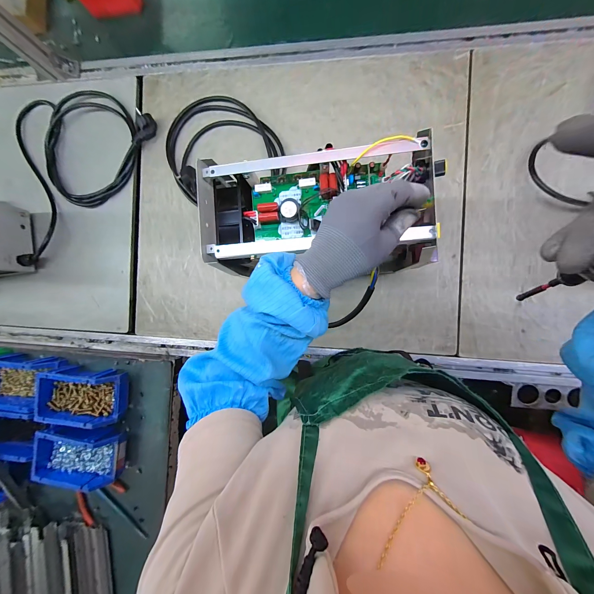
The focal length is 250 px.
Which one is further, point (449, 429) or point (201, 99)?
point (201, 99)

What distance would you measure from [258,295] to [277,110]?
0.50 metres

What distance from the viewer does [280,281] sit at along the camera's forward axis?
230 millimetres

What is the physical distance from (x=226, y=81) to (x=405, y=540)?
2.525 ft

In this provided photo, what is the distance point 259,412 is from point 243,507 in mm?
104

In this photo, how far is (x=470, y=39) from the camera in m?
0.49

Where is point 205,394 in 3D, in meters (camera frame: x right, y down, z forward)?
(-0.094, 0.100, 0.256)

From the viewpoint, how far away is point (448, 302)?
0.50 metres

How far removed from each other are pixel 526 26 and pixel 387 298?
58.8 centimetres

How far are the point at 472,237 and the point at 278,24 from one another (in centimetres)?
62.4

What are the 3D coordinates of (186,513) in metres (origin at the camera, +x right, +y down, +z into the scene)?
(-0.081, 0.159, 0.184)

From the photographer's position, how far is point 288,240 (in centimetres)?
33.8

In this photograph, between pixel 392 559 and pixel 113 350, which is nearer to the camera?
pixel 392 559

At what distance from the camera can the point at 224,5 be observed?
1.801 ft

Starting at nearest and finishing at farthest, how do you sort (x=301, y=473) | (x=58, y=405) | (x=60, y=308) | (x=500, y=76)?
1. (x=301, y=473)
2. (x=500, y=76)
3. (x=58, y=405)
4. (x=60, y=308)

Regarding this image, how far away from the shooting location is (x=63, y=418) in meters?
0.53

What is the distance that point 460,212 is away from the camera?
1.625ft

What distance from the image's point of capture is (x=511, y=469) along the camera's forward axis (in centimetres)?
18.4

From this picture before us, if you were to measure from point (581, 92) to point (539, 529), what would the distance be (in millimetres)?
724

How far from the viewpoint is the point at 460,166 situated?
49.4 centimetres

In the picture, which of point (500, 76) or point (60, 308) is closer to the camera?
point (500, 76)

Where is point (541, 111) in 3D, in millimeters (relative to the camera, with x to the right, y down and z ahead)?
(468, -356, 479)

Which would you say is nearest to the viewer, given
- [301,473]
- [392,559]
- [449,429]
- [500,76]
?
[392,559]
